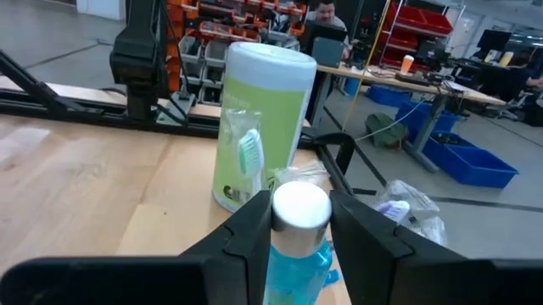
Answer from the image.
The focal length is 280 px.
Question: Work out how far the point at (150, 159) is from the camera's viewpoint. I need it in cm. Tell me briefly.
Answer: The camera sees the point at (150, 159) at a depth of 45.2 cm.

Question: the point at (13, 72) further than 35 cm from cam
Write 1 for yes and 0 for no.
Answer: 1

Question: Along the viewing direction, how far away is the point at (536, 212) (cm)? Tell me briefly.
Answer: The distance from the camera to the point at (536, 212) is 231.3 cm.

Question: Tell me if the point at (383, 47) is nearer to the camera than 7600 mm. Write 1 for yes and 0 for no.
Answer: 1

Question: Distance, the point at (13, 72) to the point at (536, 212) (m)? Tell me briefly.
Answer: The real-world distance between the point at (13, 72) and the point at (536, 212) is approximately 3.331 m.

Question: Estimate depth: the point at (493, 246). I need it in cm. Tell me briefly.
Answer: The point at (493, 246) sits 180.4 cm from the camera.

